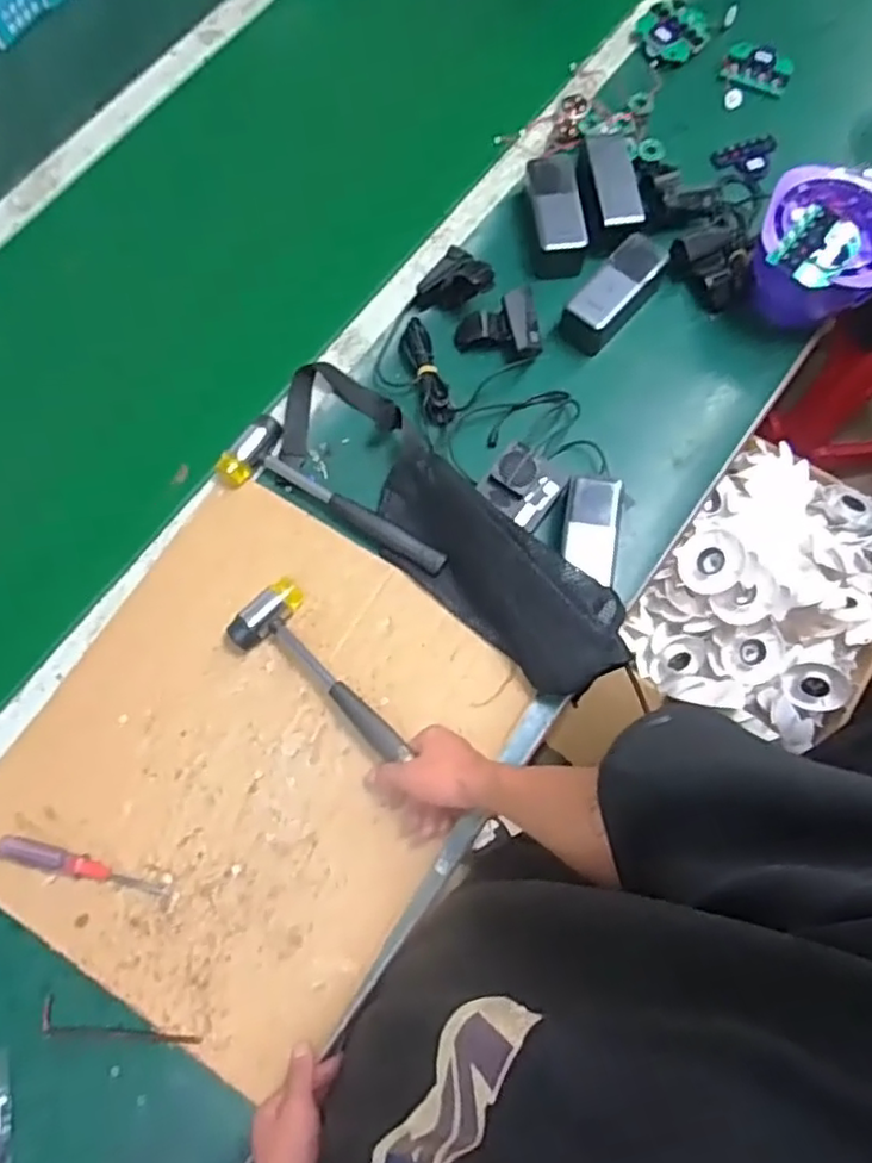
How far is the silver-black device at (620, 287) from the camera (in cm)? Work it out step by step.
Edges: (659, 245), (569, 345)
True span ≈ 14.8 cm
Span in the image = sqrt((659 - 569)^2 + (345 - 245)^2) = 135 px
Focal length ≈ 750 px
Depth = focal length * true span / span in the image = 750 * 14.8 / 135 = 82.2 cm
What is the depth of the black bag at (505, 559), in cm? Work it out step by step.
Edges: (395, 459), (625, 667)
True span ≈ 29.3 cm
Span in the image = sqrt((625 - 395)^2 + (667 - 459)^2) = 310 px
Depth = focal length * true span / span in the image = 750 * 29.3 / 310 = 70.9 cm
